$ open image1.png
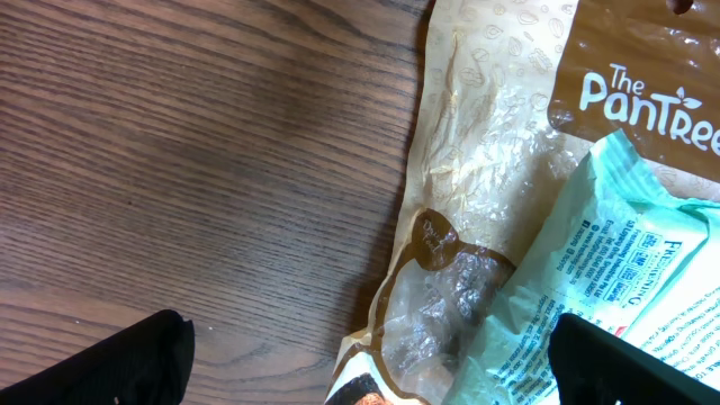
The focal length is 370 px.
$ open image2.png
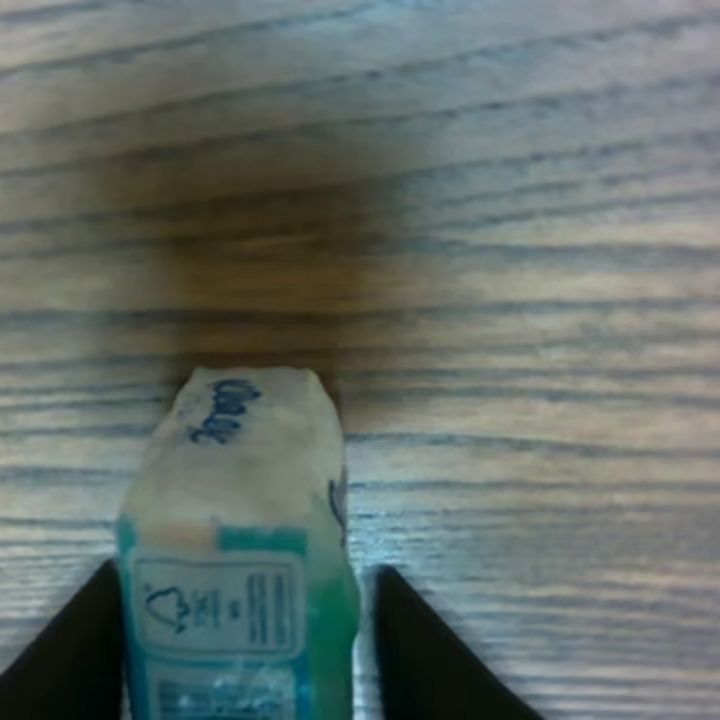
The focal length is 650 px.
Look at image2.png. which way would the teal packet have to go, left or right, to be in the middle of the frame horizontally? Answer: right
